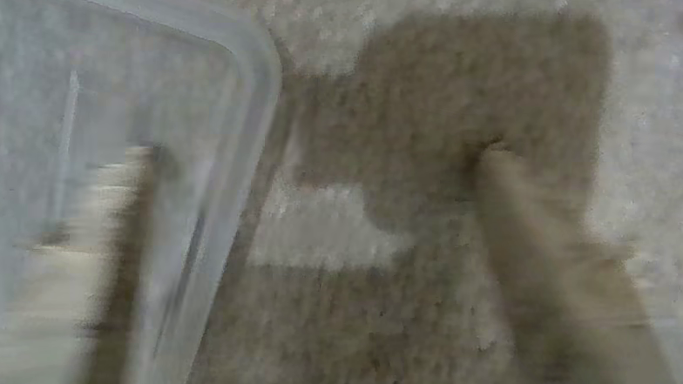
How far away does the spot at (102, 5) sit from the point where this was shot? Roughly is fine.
It's roughly 10 cm from the lens.
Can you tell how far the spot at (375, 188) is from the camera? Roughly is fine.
12 cm from the camera.
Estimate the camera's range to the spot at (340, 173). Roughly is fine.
Around 12 cm.
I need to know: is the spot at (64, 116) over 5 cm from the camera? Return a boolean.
true
